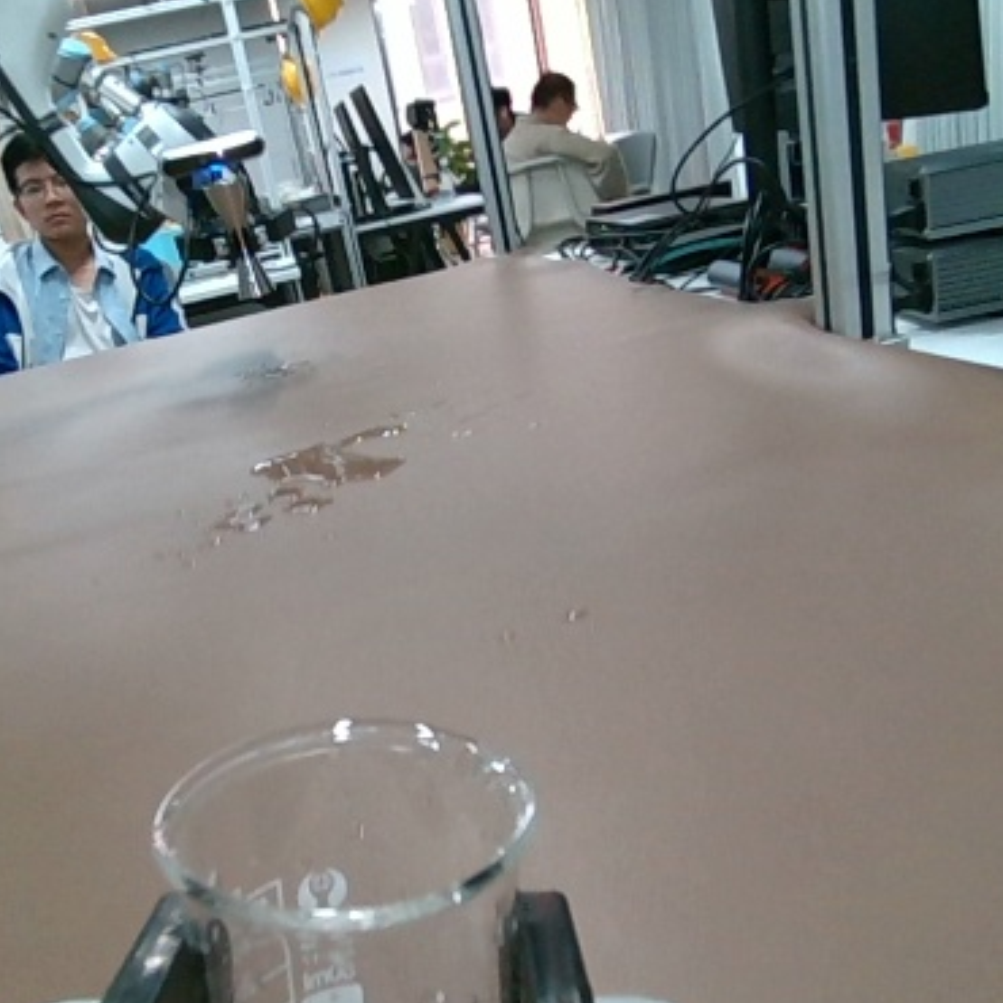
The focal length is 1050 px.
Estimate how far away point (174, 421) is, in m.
1.048
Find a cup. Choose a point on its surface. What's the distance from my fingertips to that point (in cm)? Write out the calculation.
Where the fingertips would meet: pixel (366, 938), depth ~ 16.4 cm
Cup: pixel (340, 857), depth ~ 15.8 cm
Forward = object depth - fingertip depth = 15.8 - 16.4 = -0.6 cm
Right of the fingertips ~ -0.4 cm
Down from the fingertips ~ -1.4 cm
Straight-line distance = sqrt(forward**2 + right**2 + down**2) = sqrt((-0.6)**2 + (-0.4)**2 + (-1.4)**2) = 1.6 cm
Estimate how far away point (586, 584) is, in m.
0.477
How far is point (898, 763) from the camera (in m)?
0.309
